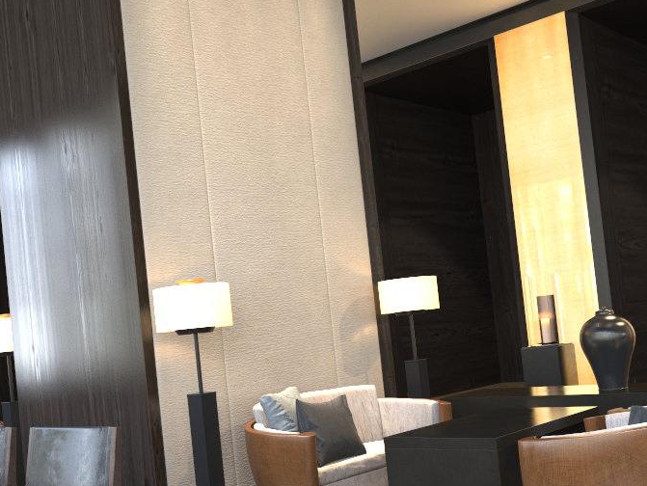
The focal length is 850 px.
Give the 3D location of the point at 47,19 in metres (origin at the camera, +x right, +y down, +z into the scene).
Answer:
(-1.53, -1.24, 4.76)

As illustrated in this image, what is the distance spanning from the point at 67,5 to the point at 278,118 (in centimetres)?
139

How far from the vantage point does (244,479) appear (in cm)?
463

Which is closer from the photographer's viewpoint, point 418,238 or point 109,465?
point 109,465

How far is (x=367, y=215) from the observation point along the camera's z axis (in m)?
5.87

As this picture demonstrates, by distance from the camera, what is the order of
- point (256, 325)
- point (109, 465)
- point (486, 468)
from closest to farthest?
point (109, 465) < point (486, 468) < point (256, 325)

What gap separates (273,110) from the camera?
528 centimetres

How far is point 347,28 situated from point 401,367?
6112 mm

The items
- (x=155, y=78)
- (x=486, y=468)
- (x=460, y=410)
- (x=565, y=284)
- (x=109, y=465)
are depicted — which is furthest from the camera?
(x=565, y=284)

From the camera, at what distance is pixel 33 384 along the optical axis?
4.87 metres

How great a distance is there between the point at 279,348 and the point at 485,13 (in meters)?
6.19

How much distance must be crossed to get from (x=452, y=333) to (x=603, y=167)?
368 cm

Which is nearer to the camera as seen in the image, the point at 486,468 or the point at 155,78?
the point at 486,468

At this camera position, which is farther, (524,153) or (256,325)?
(524,153)

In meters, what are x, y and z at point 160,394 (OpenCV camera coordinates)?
(-0.83, 0.78, 4.28)

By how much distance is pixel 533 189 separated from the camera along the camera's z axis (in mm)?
9696

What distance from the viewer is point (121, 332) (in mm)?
4325

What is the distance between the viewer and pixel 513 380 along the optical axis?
13.0 m

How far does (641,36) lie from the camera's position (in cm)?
1058

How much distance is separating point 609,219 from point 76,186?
6534mm

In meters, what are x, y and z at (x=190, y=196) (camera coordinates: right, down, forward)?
(-0.73, -0.25, 4.65)

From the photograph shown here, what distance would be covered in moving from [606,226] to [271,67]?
17.3 feet

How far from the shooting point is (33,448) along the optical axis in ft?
8.44
